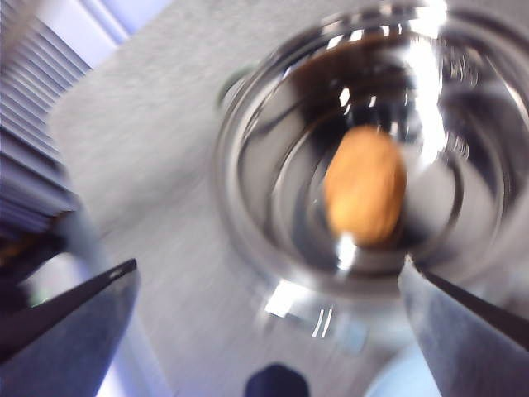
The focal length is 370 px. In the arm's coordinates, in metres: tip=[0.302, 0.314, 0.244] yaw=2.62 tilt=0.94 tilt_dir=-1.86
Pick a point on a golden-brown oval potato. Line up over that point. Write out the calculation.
Golden-brown oval potato: at (365, 184)
Spot straight below the gripper: (346, 357)
Error right in the picture ≈ 0.036 m
Error up in the picture ≈ 0.102 m
Picture right, in the arm's axes = (cos(yaw), sin(yaw)) = (cos(2.62), sin(2.62)) = (-0.867, 0.498)
Picture up, in the arm's axes = (-sin(yaw), cos(yaw)) = (-0.498, -0.867)
Move = error right · picture right + error up · picture up = 0.036 · (-0.867, 0.498) + 0.102 · (-0.498, -0.867) = (-0.082, -0.071) m
New position = tip + move = (0.302, 0.314) + (-0.082, -0.071) = (0.220, 0.243) m
Distance to move = √((-0.082)² + (-0.071)²) = 0.108 m
Lined up before the move (within 0.02 m)? 0.108 ≥ 0.02, so no
